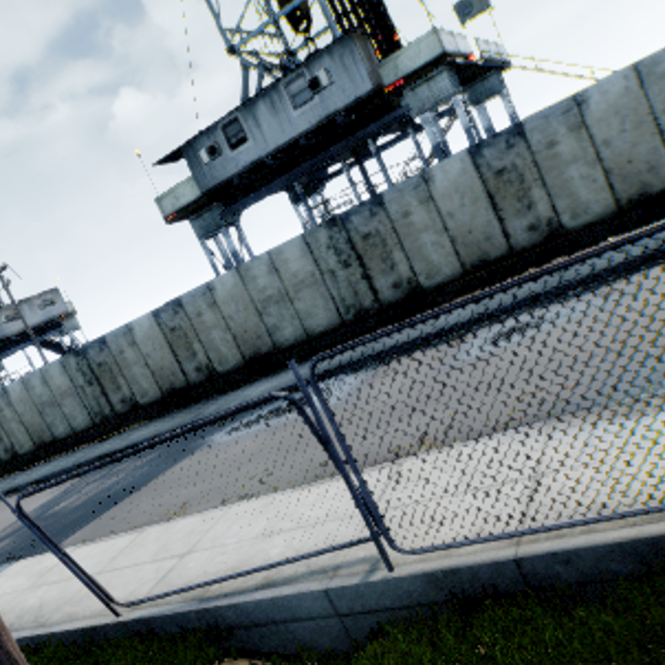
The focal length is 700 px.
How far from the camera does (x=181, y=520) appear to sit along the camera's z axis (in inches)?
432

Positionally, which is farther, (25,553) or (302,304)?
(302,304)

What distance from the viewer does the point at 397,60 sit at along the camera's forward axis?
76.0 feet

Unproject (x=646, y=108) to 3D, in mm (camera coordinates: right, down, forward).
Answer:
(6580, -4695, 17104)

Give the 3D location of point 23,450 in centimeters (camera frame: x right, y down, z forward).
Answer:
(-1290, 491, 2733)

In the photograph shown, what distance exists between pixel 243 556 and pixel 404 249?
12614 millimetres

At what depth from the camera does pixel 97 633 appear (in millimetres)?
8243

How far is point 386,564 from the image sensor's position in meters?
6.56

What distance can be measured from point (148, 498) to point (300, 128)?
45.3 ft

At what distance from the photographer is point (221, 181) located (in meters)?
24.9

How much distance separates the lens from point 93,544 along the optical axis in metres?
11.8

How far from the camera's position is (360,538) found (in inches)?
281

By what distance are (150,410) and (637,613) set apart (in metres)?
21.2

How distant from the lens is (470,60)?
25979 millimetres

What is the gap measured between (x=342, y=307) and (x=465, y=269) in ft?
11.7

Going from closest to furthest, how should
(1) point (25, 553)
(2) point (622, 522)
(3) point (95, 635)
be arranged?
(2) point (622, 522)
(3) point (95, 635)
(1) point (25, 553)

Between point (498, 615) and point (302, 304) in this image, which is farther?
point (302, 304)

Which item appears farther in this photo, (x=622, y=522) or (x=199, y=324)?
(x=199, y=324)

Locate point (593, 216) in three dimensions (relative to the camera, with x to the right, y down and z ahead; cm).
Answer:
(591, -257, 1802)

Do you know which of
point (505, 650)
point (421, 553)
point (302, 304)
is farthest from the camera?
point (302, 304)

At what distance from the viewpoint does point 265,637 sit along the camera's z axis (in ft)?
23.8

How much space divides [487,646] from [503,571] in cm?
97

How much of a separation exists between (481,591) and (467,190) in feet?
45.7
